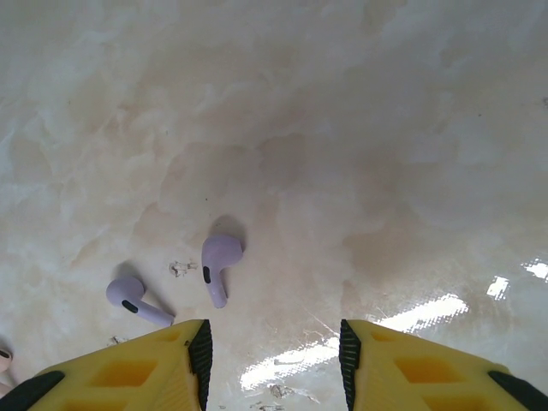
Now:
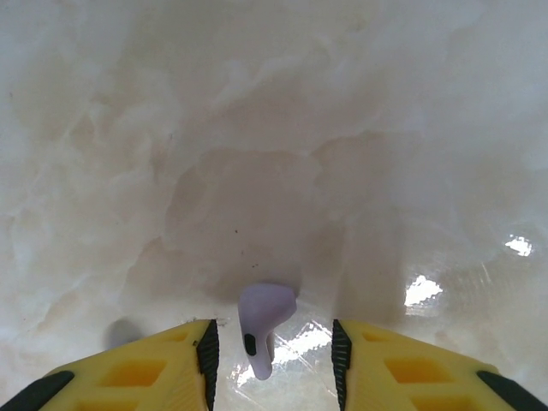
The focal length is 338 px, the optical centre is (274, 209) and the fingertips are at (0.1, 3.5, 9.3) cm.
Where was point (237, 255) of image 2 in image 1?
[206, 216]
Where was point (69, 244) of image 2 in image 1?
[97, 204]
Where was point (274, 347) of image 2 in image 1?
[229, 284]
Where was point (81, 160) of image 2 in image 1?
[109, 147]
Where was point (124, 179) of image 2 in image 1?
[135, 160]
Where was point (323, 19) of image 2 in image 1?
[265, 59]
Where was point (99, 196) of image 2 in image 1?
[119, 171]
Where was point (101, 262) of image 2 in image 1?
[117, 217]
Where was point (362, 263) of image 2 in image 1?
[290, 225]
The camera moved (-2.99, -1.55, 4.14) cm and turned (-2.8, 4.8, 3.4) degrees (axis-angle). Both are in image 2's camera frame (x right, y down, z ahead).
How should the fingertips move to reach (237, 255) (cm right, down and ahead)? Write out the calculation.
In image 1: (206, 216)
Lens distortion: small
Without the rotation = (206, 216) rotated by (2.8, -4.8, -3.4) degrees = (176, 204)
Disparity in x = 176 - 237 = -61 px
Pixels from centre = 176 - 274 = -98 px
Depth = (focal length * move right - pixels from centre * move ahead) / disparity = (338 * (-2.99) - (-98) * 4.14) / (-61) = (-1010.62 - (-405.72)) / (-61) = -604.9 / (-61) = 9.9 cm
Right of the camera = (x - centre x) * depth / focal length = (237 - 274) * 9.9 / 338 = -1.1 cm
Down from the camera = (y - centre y) * depth / focal length = (255 - 209) * 9.9 / 338 = 1.3 cm
Offset = (right, down, depth) - fingertips = (-1.1, 1.3, 9.9) - (0.1, 3.5, 9.3) = (-1.2, -2.2, 0.6) cm
If I closed now, would that point be between the fingertips? maybe
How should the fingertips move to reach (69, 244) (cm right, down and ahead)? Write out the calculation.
In image 1: (97, 204)
Lens distortion: small
Without the rotation = (97, 204) rotated by (2.8, -4.8, -3.4) degrees = (58, 199)
Disparity in y = 199 - 244 = -45 px
Pixels from centre = 199 - 209 = -10 px
Depth = (focal length * move down - pixels from centre * move ahead) / disparity = (338 * (-1.55) - (-10) * 4.14) / (-45) = (-523.9 - (-41.4)) / (-45) = -482.5 / (-45) = 10.7 cm
Right of the camera = (x - centre x) * depth / focal length = (69 - 274) * 10.7 / 338 = -6.5 cm
Down from the camera = (y - centre y) * depth / focal length = (244 - 209) * 10.7 / 338 = 1.1 cm
Offset = (right, down, depth) - fingertips = (-6.5, 1.1, 10.7) - (0.1, 3.5, 9.3) = (-6.6, -2.4, 1.4) cm
If I closed now, would that point be between the fingertips? no
